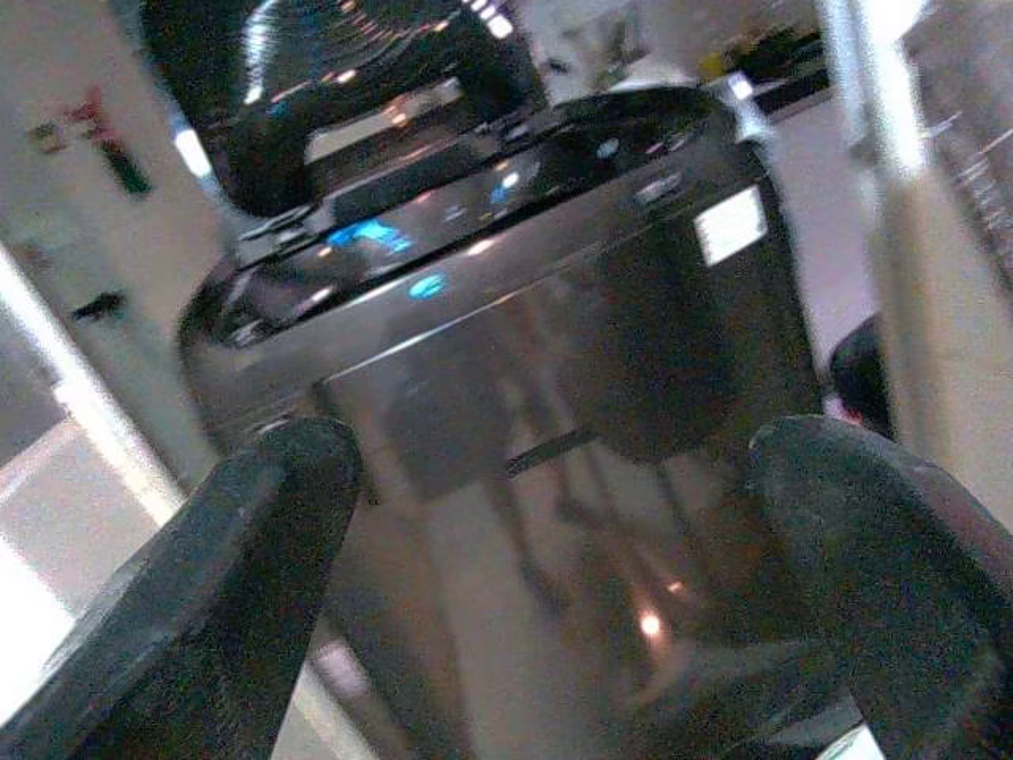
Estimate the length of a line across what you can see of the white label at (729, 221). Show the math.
Real size ≈ 4.8 cm
Opposite edges: (720, 202), (743, 247)
Size in pixels = √((743 − 720)² + (247 − 202)²) = 51 px
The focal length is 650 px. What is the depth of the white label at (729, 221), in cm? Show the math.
Depth = focal length × real size ÷ size in pixels = 650 × 4.8 ÷ 51 = 61.2 cm
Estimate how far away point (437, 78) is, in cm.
83.0
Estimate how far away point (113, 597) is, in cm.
6.1
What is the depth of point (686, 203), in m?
0.565
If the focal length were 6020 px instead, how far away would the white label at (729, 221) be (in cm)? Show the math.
Depth = focal length × real size ÷ size in pixels = 6020 × 4.8 ÷ 51 = 566.6 cm
